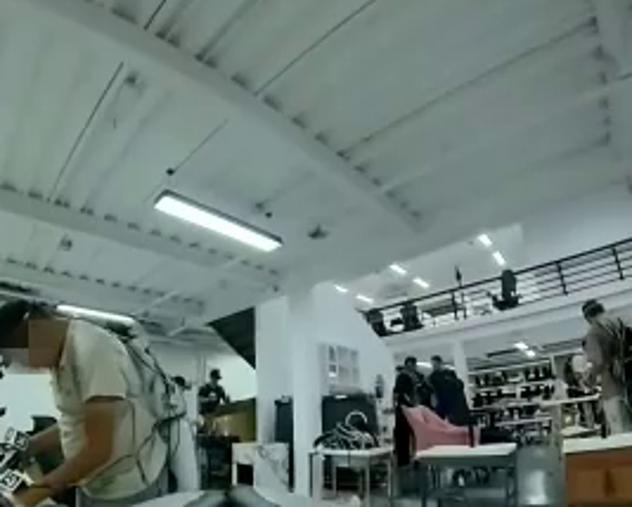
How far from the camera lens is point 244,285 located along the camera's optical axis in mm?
4616

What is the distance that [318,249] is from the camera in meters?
4.012

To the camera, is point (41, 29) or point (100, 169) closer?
point (41, 29)

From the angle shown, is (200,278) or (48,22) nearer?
(48,22)

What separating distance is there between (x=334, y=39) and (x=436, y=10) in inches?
20.68

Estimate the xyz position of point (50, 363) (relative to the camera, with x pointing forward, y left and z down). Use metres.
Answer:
(0.951, 0.886, 0.356)

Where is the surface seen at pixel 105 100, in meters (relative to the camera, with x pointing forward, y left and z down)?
(1.819, 1.180, -0.945)

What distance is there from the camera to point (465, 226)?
343.9cm

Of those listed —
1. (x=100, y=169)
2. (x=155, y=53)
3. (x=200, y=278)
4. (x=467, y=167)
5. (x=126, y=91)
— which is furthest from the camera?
(x=200, y=278)

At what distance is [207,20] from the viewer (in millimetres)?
1557

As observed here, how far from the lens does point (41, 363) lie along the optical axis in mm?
927

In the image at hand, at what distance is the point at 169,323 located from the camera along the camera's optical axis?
16.102 feet

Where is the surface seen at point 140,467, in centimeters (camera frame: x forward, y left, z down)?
(98.1, 57.9, 73.2)

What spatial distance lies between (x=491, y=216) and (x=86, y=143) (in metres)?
3.410

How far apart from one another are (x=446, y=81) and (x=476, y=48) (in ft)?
0.877

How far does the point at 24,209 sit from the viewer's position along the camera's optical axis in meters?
2.355

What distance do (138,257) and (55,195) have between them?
131.4 cm

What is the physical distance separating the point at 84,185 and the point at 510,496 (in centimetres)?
407.0

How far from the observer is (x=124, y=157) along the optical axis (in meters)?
2.275

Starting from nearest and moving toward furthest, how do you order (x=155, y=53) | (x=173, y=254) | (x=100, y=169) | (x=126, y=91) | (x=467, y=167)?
(x=155, y=53), (x=126, y=91), (x=100, y=169), (x=467, y=167), (x=173, y=254)

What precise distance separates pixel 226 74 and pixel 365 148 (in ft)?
3.676

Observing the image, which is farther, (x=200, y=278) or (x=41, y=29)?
(x=200, y=278)

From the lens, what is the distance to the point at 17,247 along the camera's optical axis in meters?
3.063
